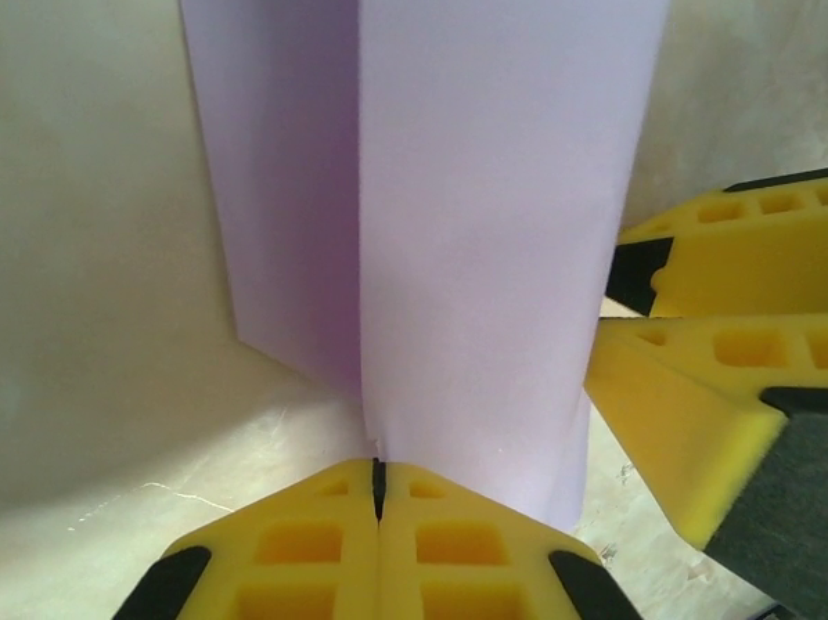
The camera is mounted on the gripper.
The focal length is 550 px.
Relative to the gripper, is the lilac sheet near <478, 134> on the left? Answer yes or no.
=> no
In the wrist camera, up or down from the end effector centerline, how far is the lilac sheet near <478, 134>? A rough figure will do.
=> up: 6 centimeters
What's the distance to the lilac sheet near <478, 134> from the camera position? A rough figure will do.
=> approx. 8 centimeters
